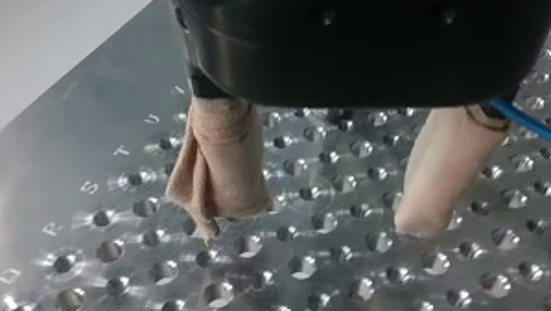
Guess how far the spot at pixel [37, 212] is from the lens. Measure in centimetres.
20.0 cm

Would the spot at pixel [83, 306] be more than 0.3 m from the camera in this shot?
nope

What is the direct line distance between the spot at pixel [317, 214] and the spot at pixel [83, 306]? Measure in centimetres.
8.2 cm

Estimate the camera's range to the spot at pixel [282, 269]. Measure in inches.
7.3 in

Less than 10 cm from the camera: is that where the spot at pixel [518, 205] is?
nope

